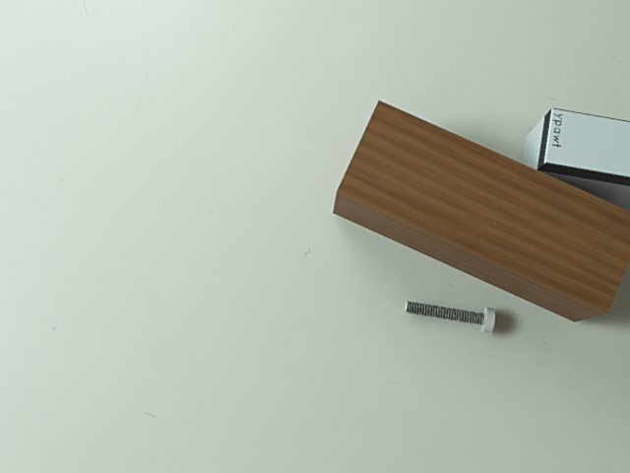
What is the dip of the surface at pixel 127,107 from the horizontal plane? 0 deg.
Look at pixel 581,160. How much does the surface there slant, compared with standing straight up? 90 deg.
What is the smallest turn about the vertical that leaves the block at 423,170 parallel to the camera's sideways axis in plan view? 25 deg.
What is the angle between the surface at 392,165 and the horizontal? 0 deg.
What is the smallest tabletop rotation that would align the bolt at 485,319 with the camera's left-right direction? 9 deg.
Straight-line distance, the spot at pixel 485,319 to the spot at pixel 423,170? 10.4 cm.
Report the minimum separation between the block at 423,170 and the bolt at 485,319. 1.4 cm.
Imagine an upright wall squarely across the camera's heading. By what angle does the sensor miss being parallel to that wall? 81 deg.
